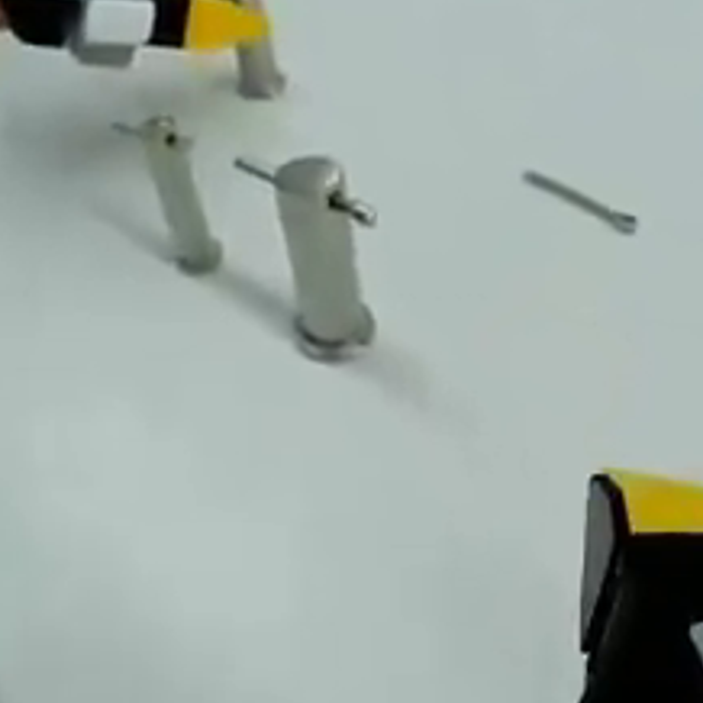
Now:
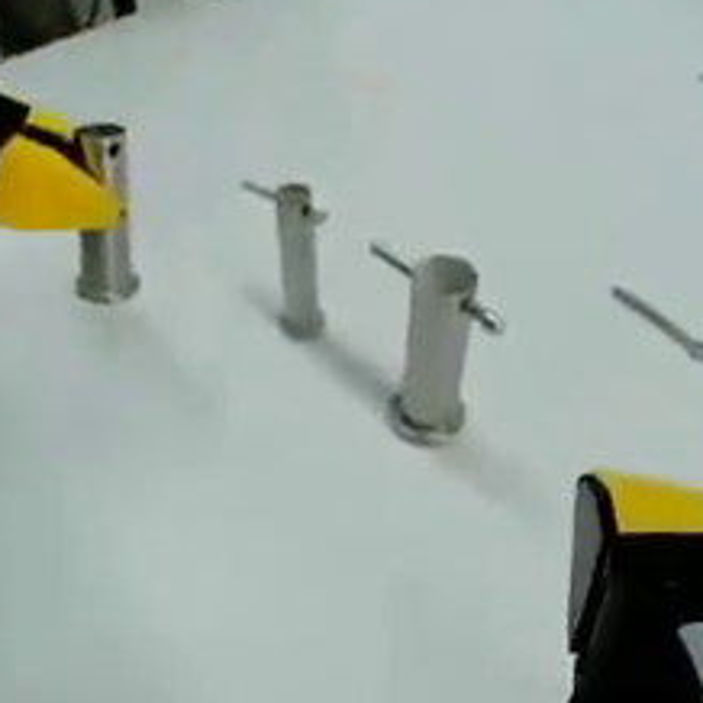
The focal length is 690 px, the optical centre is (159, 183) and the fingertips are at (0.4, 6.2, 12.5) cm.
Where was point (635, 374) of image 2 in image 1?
[553, 258]
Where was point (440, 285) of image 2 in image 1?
[307, 188]
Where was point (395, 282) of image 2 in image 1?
[262, 193]
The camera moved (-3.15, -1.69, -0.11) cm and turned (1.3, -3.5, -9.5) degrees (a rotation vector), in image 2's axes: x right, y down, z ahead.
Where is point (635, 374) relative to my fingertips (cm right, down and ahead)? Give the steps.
In image 1: (553, 258)
Lens distortion: too large to triangulate
Depth by eye ≈ 20.3 cm
Right of the camera ≈ 17.5 cm
Down from the camera ≈ 7.1 cm
From the fingertips = (right, down, depth) − fingertips = (17.5, 7.1, 20.3) − (0.4, 6.2, 12.5) = (17.1, 0.9, 7.8) cm
Would the fingertips close on that exact spot? no
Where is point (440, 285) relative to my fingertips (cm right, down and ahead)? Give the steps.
In image 1: (307, 188)
Lens distortion: too large to triangulate
Depth by eye ≈ 18.0 cm
Right of the camera ≈ 7.8 cm
Down from the camera ≈ 2.9 cm
From the fingertips = (right, down, depth) − fingertips = (7.8, 2.9, 18.0) − (0.4, 6.2, 12.5) = (7.4, -3.3, 5.5) cm
Would the fingertips close on that exact spot? no
